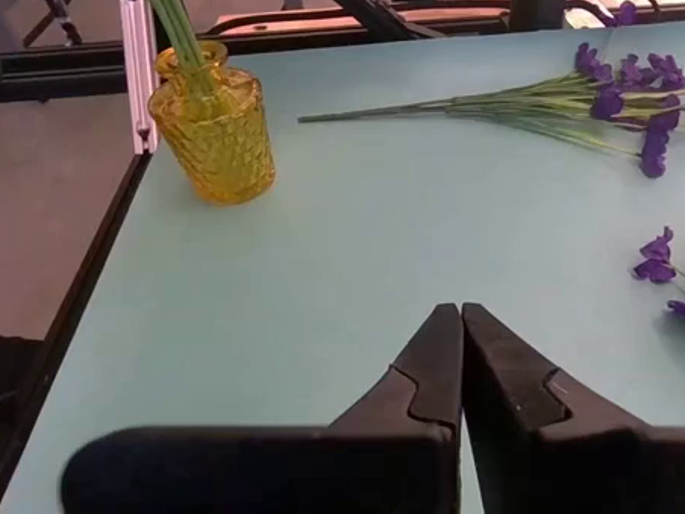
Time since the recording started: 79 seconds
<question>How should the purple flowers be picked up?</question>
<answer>Gently, by the stems</answer>
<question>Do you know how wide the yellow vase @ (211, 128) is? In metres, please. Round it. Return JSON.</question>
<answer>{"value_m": 0.07}</answer>
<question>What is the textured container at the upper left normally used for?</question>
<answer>Holding cut flowers</answer>
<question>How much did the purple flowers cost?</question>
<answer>Can't tell from the photo</answer>
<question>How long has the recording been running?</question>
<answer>79 seconds</answer>
